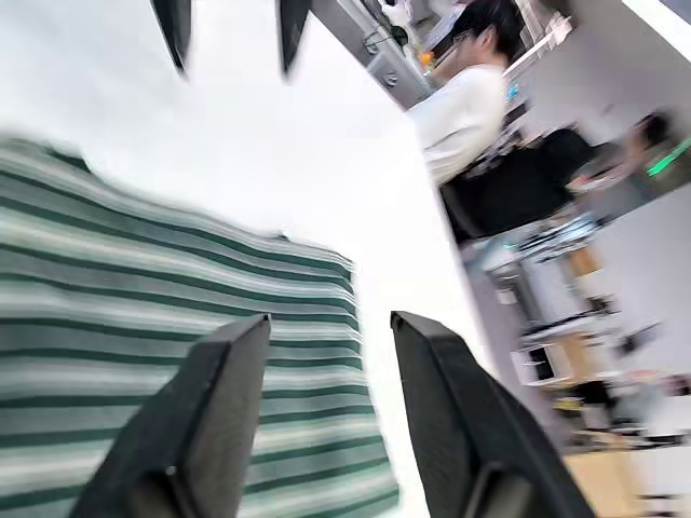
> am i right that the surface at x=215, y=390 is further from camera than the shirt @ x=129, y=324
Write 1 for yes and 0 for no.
0
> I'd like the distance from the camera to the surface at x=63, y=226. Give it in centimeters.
The camera is 17.1 centimeters from the surface at x=63, y=226.
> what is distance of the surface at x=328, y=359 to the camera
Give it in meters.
It's 0.247 meters away.
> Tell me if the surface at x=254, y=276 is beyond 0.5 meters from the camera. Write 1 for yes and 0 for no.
0
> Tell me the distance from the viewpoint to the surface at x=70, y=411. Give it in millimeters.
I'd estimate 144 millimeters.
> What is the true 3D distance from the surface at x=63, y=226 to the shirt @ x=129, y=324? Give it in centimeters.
Best guess: 6.2 centimeters.
